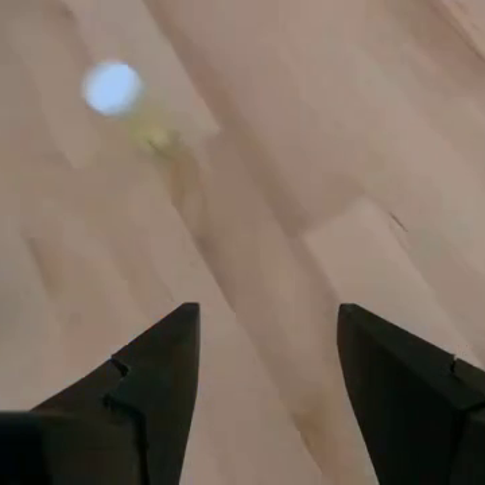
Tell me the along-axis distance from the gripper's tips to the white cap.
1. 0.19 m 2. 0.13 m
2

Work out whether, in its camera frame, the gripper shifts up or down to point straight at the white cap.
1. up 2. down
1

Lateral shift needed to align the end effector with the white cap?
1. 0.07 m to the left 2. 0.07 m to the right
1

